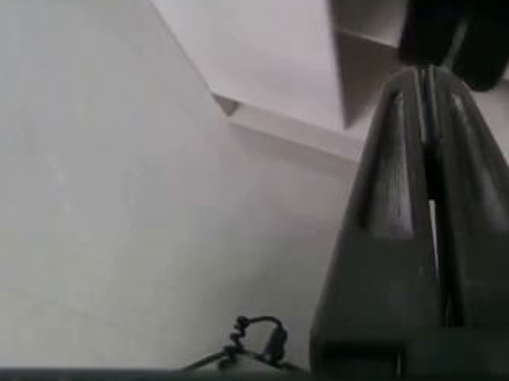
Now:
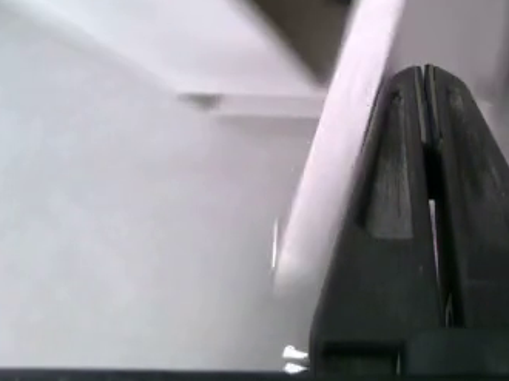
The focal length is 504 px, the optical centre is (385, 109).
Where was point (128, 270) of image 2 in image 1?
[113, 242]
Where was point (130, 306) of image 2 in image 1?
[105, 276]
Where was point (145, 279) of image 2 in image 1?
[128, 254]
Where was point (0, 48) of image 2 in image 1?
[41, 1]
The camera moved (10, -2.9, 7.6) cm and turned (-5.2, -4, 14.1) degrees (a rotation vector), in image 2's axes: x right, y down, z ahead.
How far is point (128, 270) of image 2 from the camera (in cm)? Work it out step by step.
Match in image 1: (113, 242)
Lens distortion: small
Without the rotation = (113, 242) rotated by (5.2, 4, -14.1) degrees = (195, 245)
Parallax in x = 195 - 128 = 67 px
Pixels from centre = 195 - 385 = -190 px
Depth = (focal length · move right - pixels from centre · move ahead) / parallax = (504 · 10 - (-190) · 7.6) / 67 = (5040 - (-1444)) / 67 = 6484 / 67 = 96.8 cm
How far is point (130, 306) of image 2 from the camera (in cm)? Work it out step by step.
Match in image 1: (105, 276)
Lens distortion: small
Without the rotation = (105, 276) rotated by (5.2, 4, -14.1) degrees = (197, 277)
Parallax in x = 197 - 130 = 67 px
Pixels from centre = 197 - 385 = -188 px
Depth = (focal length · move right - pixels from centre · move ahead) / parallax = (504 · 10 - (-188) · 7.6) / 67 = (5040 - (-1428.8)) / 67 = 6468.8 / 67 = 96.5 cm
